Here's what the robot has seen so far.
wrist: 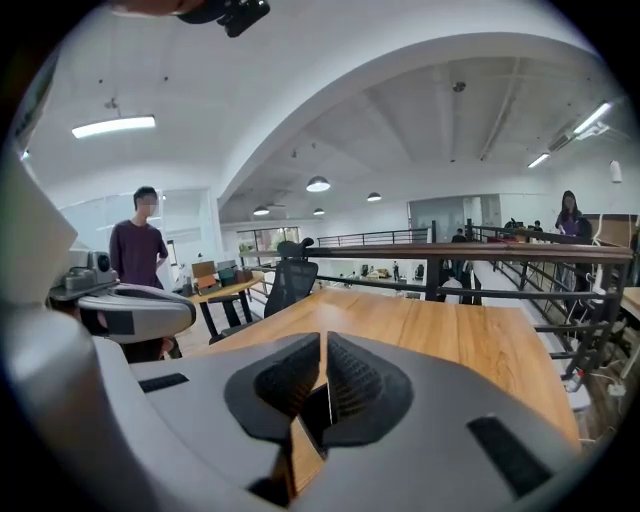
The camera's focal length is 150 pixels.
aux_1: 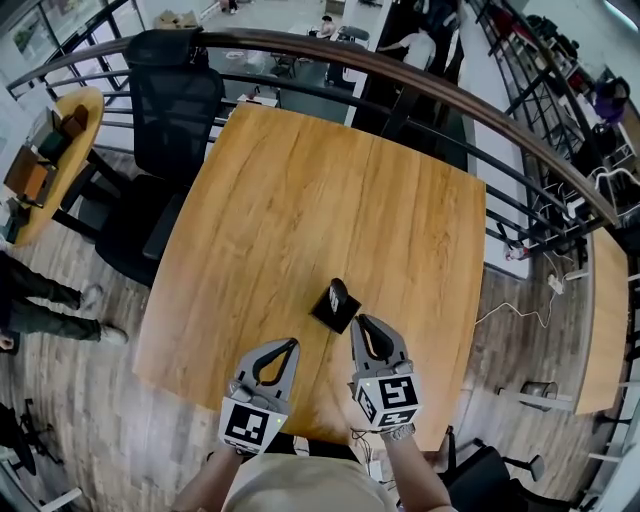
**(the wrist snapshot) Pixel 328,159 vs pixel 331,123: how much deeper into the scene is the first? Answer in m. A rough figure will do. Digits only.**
1.7

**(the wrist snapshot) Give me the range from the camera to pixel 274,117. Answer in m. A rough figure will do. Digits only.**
1.3

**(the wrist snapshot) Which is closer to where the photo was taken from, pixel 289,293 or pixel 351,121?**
pixel 289,293

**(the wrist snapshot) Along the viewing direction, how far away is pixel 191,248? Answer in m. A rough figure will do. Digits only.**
4.7

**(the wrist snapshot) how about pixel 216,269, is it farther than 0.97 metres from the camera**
Yes

